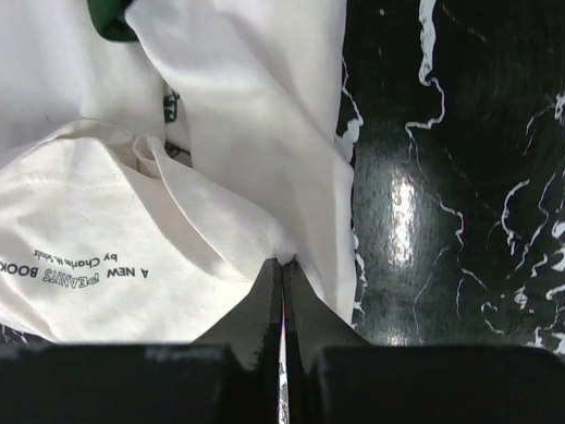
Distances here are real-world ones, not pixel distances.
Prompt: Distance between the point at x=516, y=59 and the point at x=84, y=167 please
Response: Just about 20.1 centimeters.

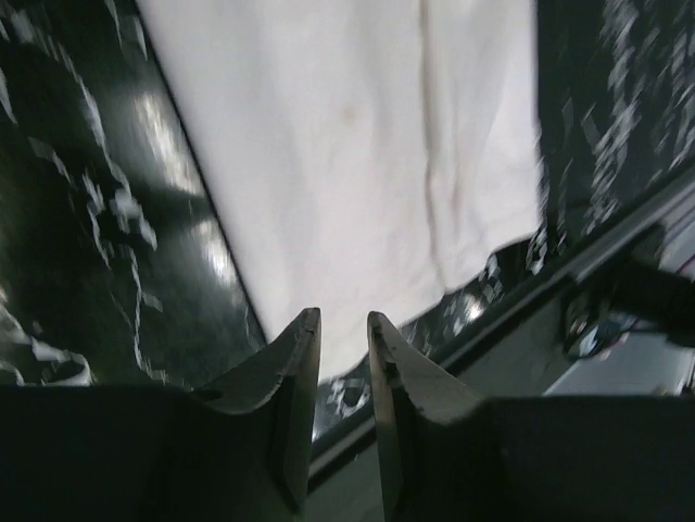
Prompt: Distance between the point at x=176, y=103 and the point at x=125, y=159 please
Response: Just about 3.2 centimeters.

